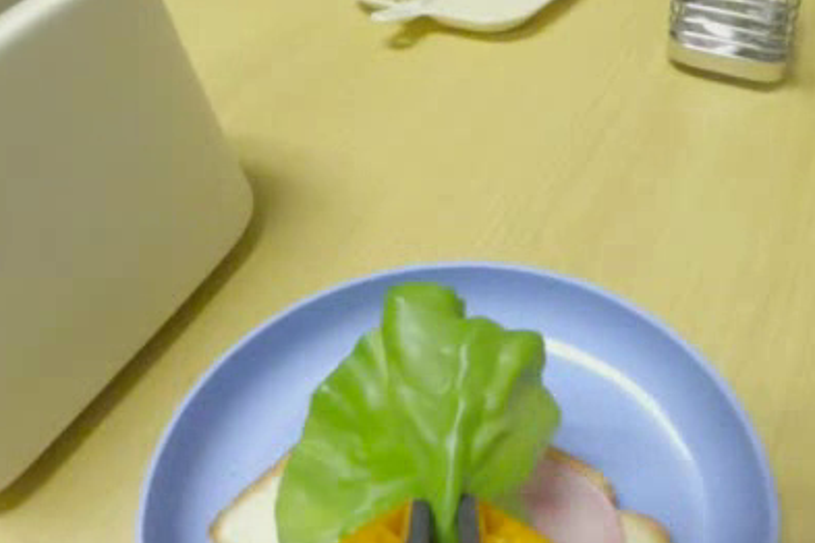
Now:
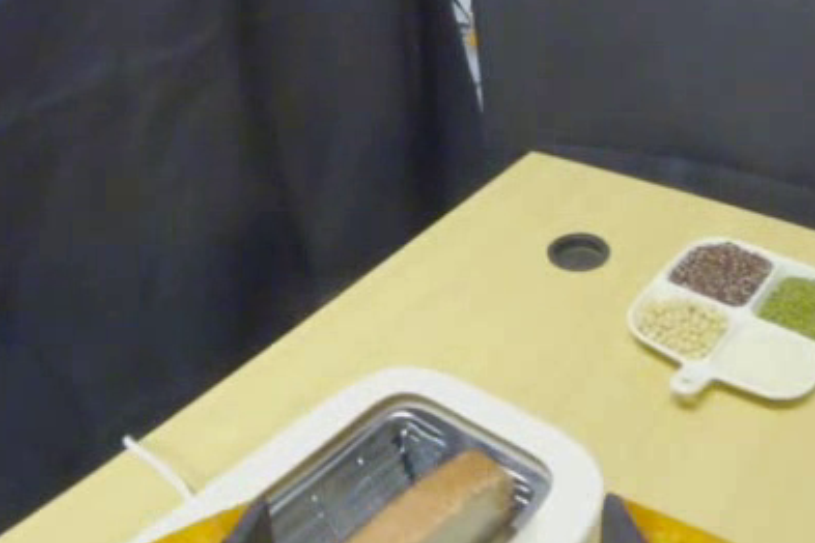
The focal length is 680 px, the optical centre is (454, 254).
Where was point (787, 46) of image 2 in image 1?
out of view
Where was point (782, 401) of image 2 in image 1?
[498, 31]
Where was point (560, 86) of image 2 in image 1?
out of view
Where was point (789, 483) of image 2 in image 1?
[500, 104]
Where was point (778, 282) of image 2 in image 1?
out of view
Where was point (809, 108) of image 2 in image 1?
out of view
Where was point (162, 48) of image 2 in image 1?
out of view
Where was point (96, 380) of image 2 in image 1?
out of view
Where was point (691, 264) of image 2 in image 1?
out of view
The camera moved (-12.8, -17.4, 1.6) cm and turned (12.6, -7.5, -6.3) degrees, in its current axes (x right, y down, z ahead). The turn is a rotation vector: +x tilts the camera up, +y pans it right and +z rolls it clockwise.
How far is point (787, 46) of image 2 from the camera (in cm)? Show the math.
In image 1: out of view, so can't triangulate
Depth ≈ 58.8 cm
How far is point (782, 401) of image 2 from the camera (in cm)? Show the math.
In image 1: (498, 31)
Lens distortion: too large to triangulate
Depth ≈ 42.2 cm
